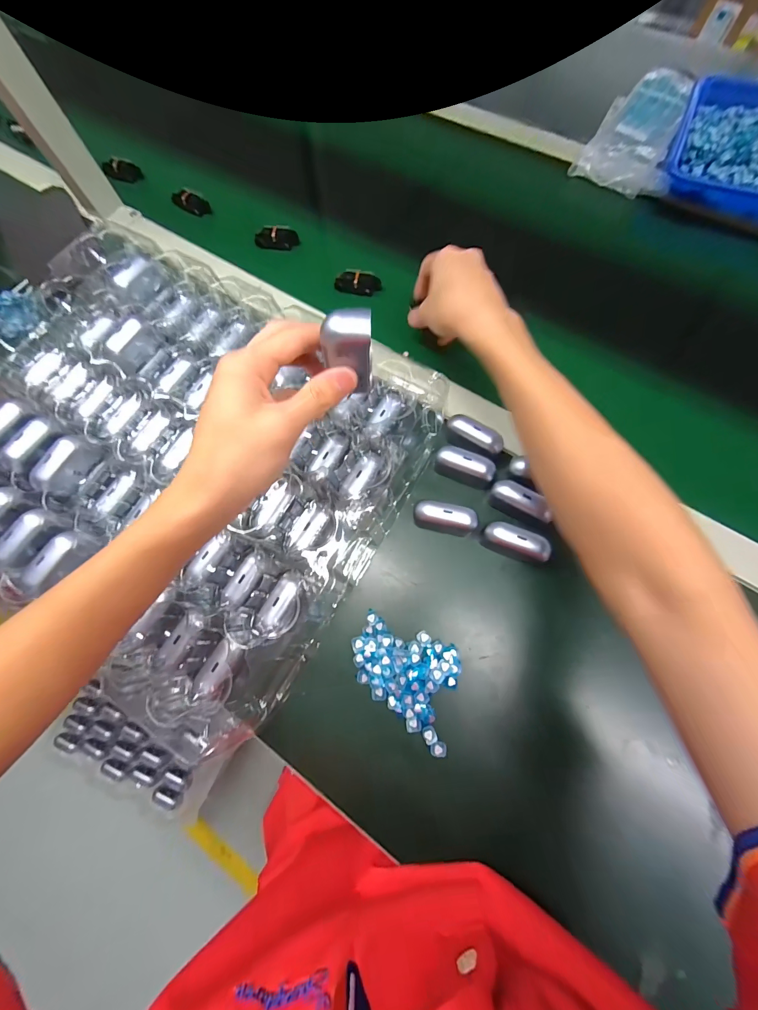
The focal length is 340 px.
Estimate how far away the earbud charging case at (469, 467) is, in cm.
33.7
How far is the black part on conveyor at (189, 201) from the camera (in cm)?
48.4
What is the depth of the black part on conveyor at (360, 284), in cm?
42.8
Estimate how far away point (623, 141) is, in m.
0.461
